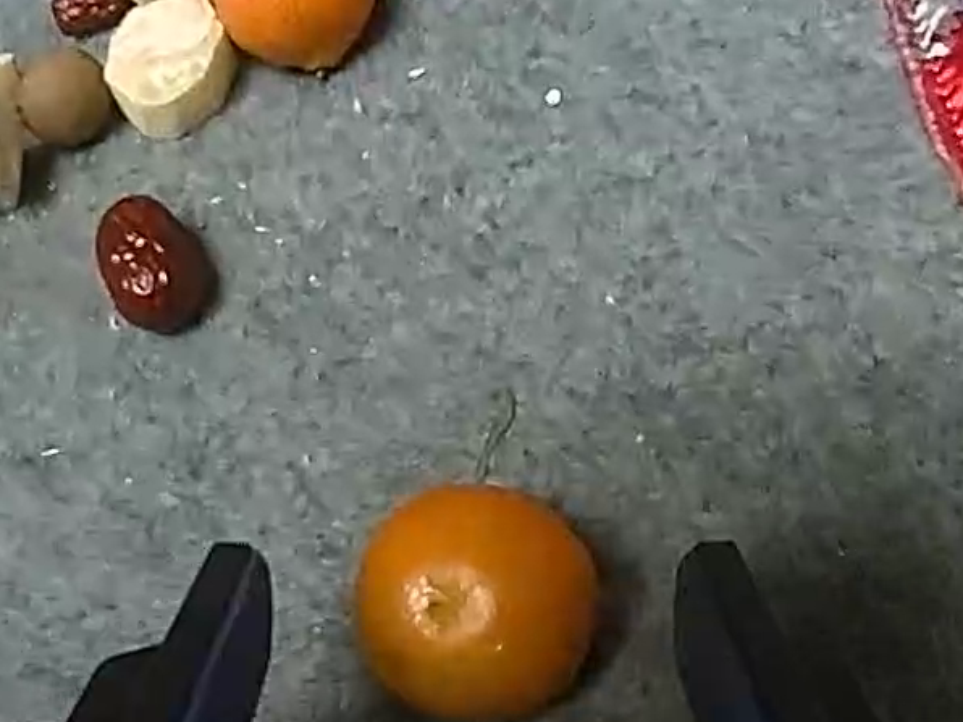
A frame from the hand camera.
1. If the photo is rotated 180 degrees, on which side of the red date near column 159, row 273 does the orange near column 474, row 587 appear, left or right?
left
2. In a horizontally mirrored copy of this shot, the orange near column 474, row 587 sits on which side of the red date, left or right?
left
